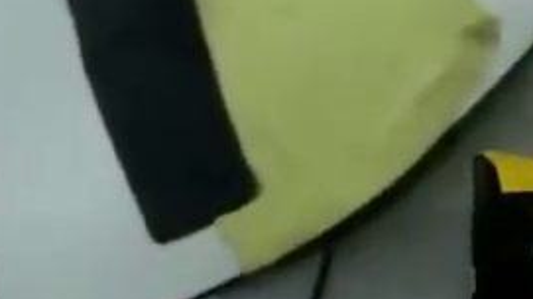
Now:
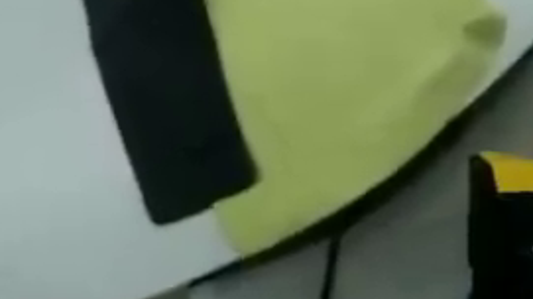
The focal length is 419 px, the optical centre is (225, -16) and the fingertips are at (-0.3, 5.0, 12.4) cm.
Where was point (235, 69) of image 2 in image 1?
[230, 81]
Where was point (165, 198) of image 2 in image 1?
[165, 216]
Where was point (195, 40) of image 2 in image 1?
[189, 52]
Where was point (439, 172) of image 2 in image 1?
[440, 177]
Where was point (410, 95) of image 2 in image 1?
[407, 102]
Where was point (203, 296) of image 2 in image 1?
out of view
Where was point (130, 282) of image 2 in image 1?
out of view
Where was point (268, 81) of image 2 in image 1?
[264, 92]
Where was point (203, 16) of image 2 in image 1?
[196, 27]
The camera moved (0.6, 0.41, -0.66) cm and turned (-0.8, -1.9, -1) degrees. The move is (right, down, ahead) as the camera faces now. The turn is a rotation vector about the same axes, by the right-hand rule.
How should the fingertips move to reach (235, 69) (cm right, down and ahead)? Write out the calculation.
Match in image 1: (230, 81)
Lens distortion: small
Without the rotation = (230, 81) rotated by (0.8, 1.9, 1) degrees = (242, 75)
Parallax in x = 242 - 235 = 7 px, too small to triangulate
Depth by eye ≈ 34.3 cm
Right of the camera = (x - centre x) × depth / focal length = (235 - 225) × 34.3 / 419 = 0.8 cm
Down from the camera = (y - centre y) × depth / focal length = (69 - (-16)) × 34.3 / 419 = 7.0 cm
From the fingertips = (right, down, depth) - fingertips = (0.8, 7.0, 34.3) - (-0.3, 5.0, 12.4) = (1.1, 2.0, 21.9) cm
Would closing now pinch that exact spot? no
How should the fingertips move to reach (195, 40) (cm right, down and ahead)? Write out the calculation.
Match in image 1: (189, 52)
Lens distortion: small
Without the rotation = (189, 52) rotated by (0.8, 1.9, 1) degrees = (202, 45)
Parallax in x = 202 - 195 = 7 px, too small to triangulate
Depth by eye ≈ 36.0 cm
Right of the camera = (x - centre x) × depth / focal length = (195 - 225) × 36.0 / 419 = -2.6 cm
Down from the camera = (y - centre y) × depth / focal length = (40 - (-16)) × 36.0 / 419 = 4.8 cm
From the fingertips = (right, down, depth) - fingertips = (-2.6, 4.8, 36.0) - (-0.3, 5.0, 12.4) = (-2.3, -0.2, 23.6) cm
Would closing now pinch that exact spot? no
